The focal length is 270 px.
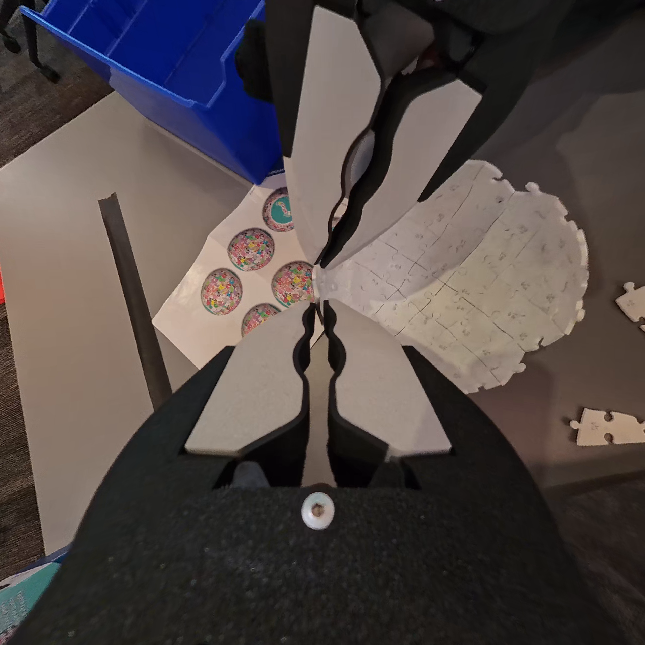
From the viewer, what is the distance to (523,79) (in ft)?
0.307

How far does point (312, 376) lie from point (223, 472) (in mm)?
174

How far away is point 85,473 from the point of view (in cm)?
26.6

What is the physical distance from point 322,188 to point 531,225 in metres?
0.116

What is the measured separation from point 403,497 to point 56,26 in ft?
1.385

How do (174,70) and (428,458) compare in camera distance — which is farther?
(174,70)

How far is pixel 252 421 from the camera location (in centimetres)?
6.9

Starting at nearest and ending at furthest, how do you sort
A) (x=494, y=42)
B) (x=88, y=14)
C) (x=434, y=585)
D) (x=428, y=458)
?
(x=434, y=585) → (x=428, y=458) → (x=494, y=42) → (x=88, y=14)

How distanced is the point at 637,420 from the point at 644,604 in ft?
0.338

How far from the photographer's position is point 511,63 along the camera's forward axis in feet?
0.296

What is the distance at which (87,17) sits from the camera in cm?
24.3

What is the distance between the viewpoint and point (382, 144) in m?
0.109

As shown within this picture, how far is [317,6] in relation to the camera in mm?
78

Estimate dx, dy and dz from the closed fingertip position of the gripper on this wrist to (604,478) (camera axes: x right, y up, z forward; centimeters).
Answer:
(18.9, -11.3, 3.7)

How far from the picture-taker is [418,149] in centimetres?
10.6

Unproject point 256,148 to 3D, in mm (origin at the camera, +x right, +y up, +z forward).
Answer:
(-57, 150, 234)

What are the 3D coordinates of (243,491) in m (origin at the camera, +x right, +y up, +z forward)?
(-0.015, -0.032, 0.052)

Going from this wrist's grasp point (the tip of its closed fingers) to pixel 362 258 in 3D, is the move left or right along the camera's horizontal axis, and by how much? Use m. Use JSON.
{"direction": "right", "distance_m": 0.031}

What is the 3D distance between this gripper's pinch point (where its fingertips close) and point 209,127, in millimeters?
155

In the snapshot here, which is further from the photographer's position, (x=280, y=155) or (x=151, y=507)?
(x=280, y=155)

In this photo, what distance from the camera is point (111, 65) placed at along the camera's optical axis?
191 millimetres

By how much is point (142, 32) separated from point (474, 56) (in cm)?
36.1

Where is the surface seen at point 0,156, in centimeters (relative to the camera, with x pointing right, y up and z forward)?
(-166.7, 86.1, 139.9)

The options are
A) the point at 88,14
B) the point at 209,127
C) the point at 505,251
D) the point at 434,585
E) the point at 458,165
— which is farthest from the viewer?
the point at 88,14

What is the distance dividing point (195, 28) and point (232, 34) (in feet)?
0.144

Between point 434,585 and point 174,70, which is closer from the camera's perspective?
point 434,585

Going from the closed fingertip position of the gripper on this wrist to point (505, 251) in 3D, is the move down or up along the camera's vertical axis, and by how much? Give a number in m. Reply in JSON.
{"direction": "up", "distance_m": 0.033}
